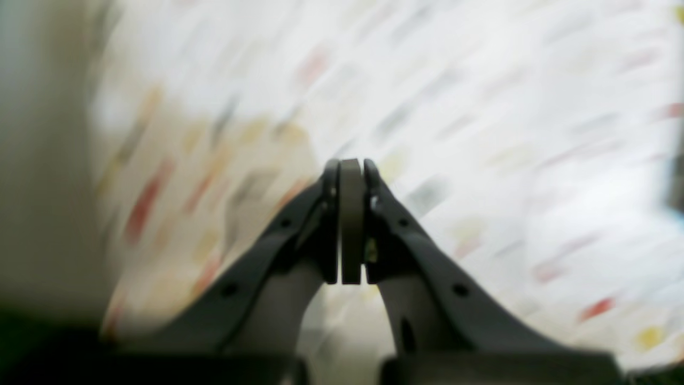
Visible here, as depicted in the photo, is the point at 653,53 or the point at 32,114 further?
the point at 32,114

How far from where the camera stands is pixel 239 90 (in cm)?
14.7

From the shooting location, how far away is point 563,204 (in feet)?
0.454

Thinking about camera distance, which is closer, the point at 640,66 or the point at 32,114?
the point at 640,66

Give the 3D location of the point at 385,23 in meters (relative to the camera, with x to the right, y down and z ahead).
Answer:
(0.017, -0.078, 0.131)

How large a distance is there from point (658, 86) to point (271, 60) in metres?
0.174

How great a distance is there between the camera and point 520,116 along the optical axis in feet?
0.435

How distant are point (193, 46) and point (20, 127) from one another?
124mm

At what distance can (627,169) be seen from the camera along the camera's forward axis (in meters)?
0.132

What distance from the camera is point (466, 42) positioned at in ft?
0.422

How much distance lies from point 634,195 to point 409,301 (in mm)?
133

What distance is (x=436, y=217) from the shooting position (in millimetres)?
148

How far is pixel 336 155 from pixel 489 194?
78 mm

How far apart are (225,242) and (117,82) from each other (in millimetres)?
101

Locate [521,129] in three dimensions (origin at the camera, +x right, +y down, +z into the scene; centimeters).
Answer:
(8.0, -3.1, 13.4)

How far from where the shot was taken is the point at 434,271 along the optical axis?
6.9 cm

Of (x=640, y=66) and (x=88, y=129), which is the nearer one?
(x=640, y=66)

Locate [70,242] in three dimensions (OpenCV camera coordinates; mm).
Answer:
(-172, 29, 178)

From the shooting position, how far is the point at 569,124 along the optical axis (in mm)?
131

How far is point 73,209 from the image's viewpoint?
17.3 centimetres

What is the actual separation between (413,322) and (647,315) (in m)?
0.151
